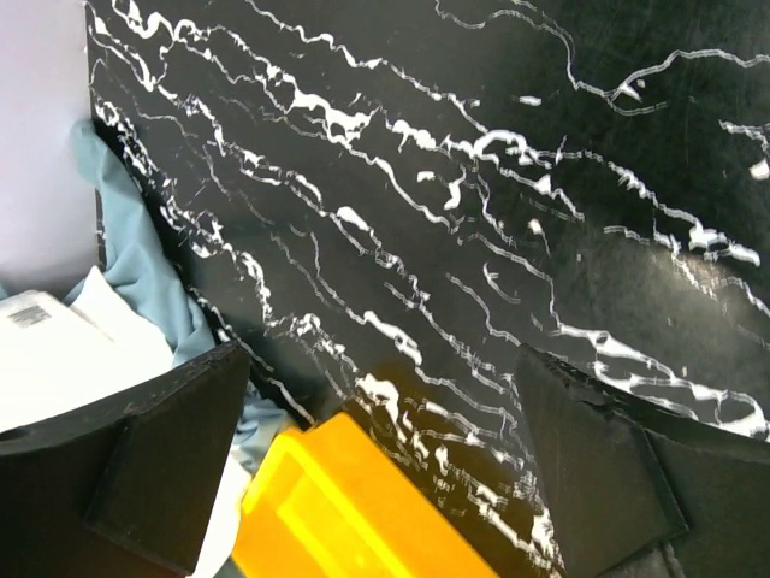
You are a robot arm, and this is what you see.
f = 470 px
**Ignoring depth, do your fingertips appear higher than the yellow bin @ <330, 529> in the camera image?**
Yes.

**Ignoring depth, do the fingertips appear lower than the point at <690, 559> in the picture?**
No.

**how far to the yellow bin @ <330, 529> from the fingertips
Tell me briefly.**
Distance from the claw tips to the yellow bin @ <330, 529> is estimated at 14.8 in.

